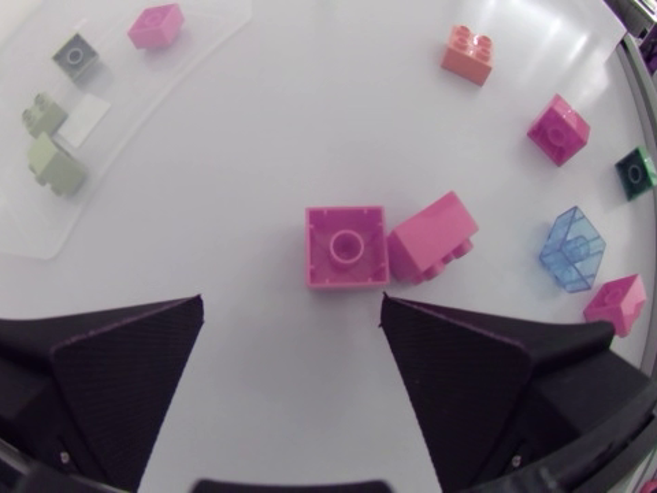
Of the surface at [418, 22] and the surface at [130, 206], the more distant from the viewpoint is the surface at [418, 22].
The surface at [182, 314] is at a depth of 0.086 m.
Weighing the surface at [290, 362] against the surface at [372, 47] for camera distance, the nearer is the surface at [290, 362].
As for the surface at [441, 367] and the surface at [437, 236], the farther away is the surface at [437, 236].
